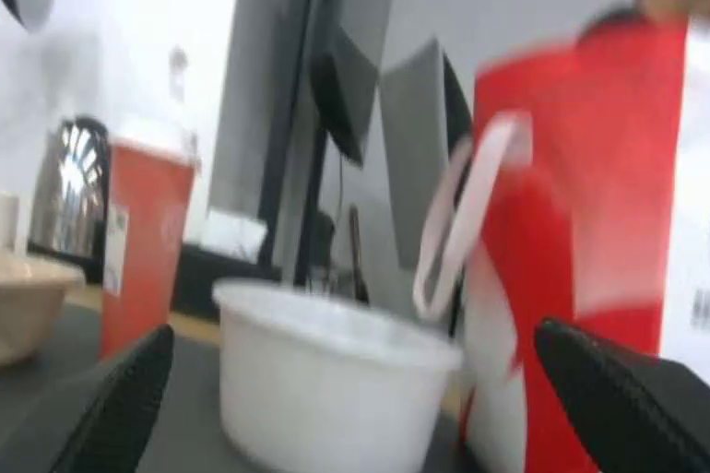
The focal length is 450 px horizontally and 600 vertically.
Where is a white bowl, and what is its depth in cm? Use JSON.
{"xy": [329, 384], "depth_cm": 32.4}
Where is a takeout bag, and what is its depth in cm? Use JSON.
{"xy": [609, 232], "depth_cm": 27.2}
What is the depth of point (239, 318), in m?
0.35
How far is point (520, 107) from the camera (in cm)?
31.8
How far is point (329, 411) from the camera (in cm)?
33.0
